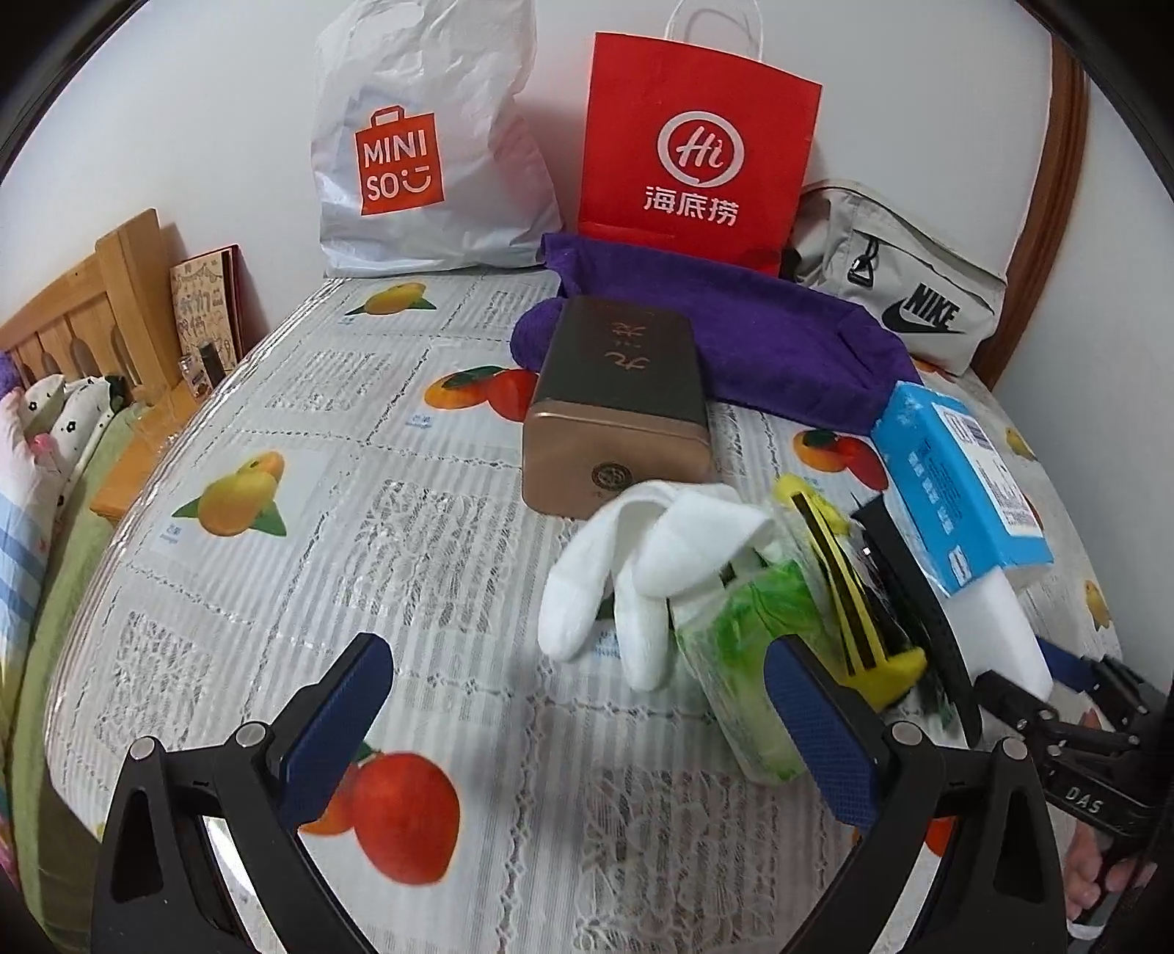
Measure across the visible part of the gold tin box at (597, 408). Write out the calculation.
Physical span ≈ 7.8 cm
Endpoints: (528, 408), (706, 408)
Span in pixels = 706 - 528 = 178 px
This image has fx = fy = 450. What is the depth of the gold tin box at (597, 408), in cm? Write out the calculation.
Distance from the camera = focal length × physical span / span in pixels = 450 × 7.8 / 178 = 19.7 cm
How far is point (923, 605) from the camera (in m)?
0.149
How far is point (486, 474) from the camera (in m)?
0.236
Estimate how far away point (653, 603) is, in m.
0.169
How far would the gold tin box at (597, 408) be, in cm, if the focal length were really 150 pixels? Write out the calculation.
Distance from the camera = focal length × physical span / span in pixels = 150 × 7.8 / 178 = 6.6 cm
